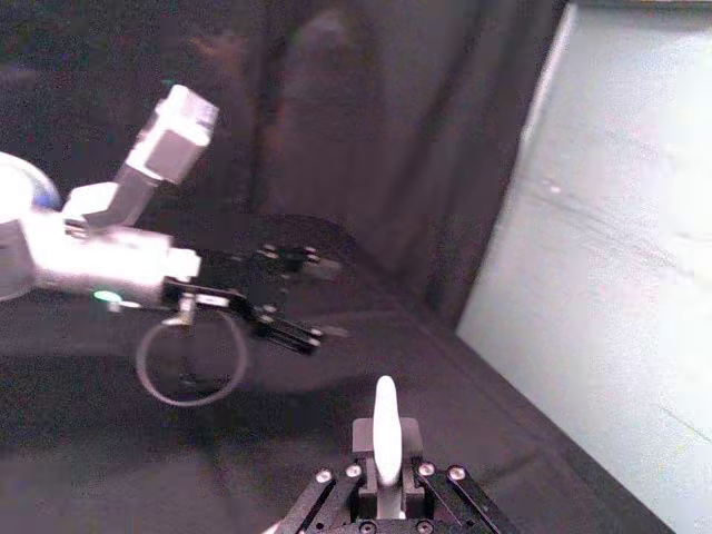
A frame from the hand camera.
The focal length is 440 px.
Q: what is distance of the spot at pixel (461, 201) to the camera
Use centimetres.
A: 87.8 centimetres
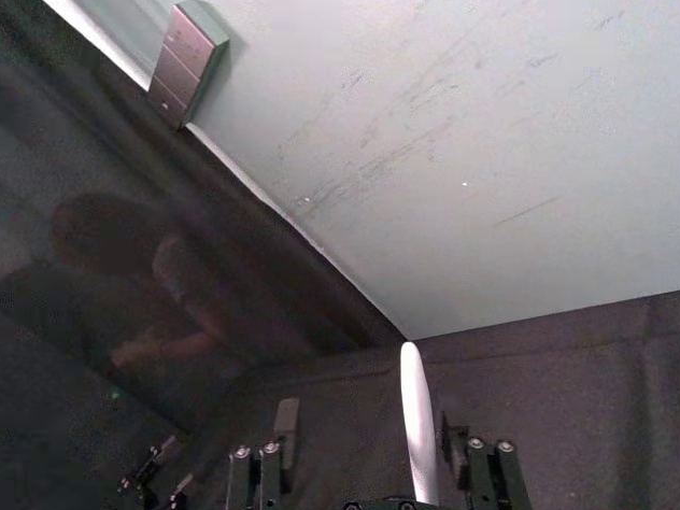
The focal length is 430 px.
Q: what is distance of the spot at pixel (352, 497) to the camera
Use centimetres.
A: 39.7 centimetres
